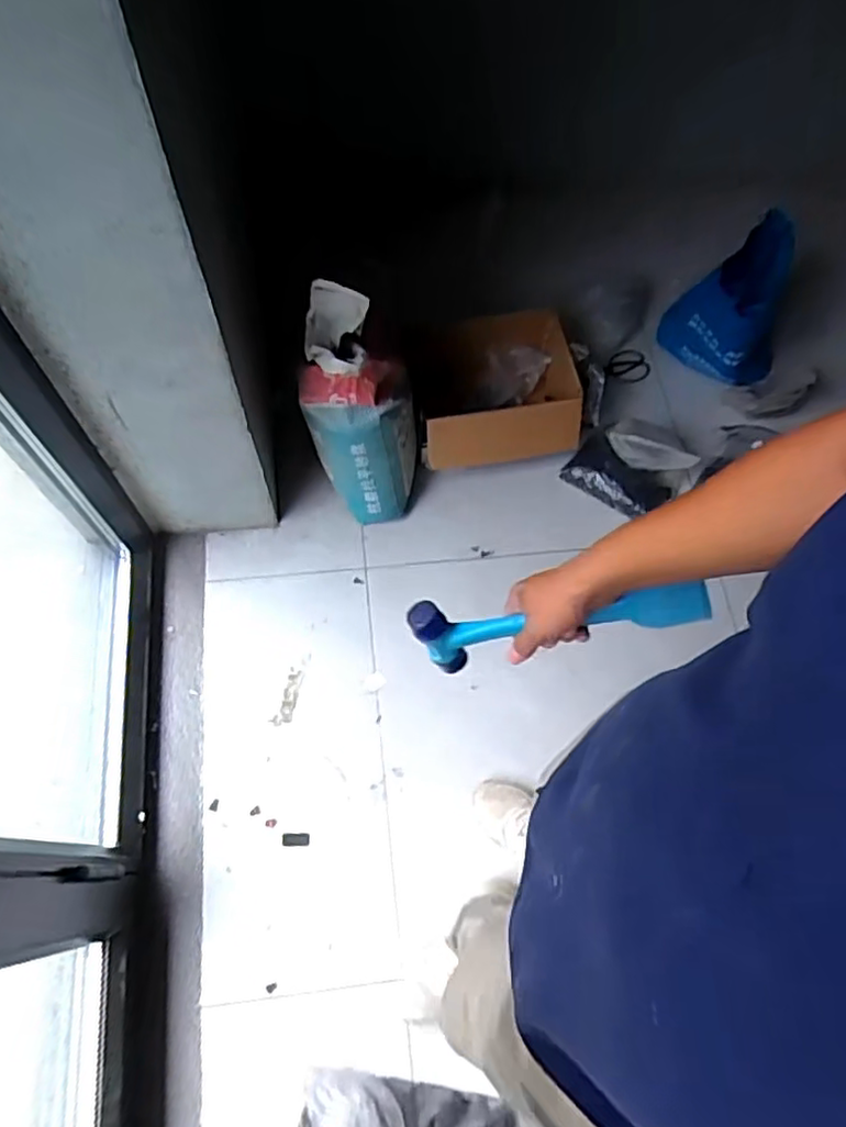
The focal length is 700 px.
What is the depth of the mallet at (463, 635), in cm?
70.4
